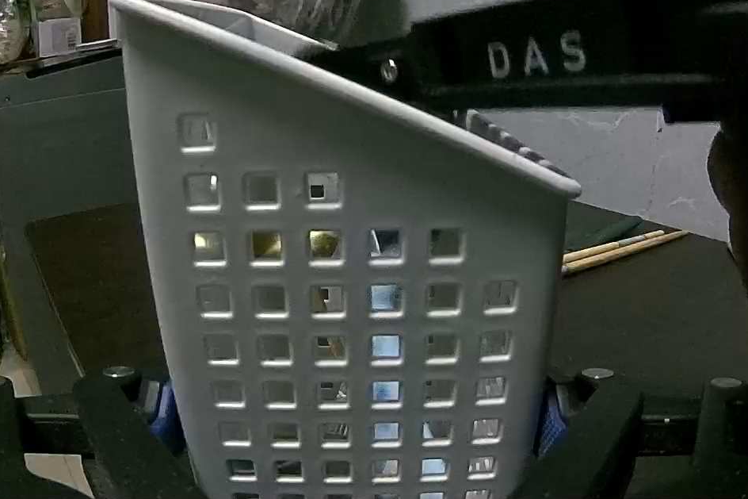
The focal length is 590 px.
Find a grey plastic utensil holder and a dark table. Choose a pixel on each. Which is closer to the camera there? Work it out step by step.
Grey plastic utensil holder: at (346, 229), depth: about 9.6 cm
Dark table: at (652, 301), depth: about 36.1 cm
Depths: 9.6 < 36.1
Closer to the camera: grey plastic utensil holder
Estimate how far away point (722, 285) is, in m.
0.374
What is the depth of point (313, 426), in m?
0.107
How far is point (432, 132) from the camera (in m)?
0.089
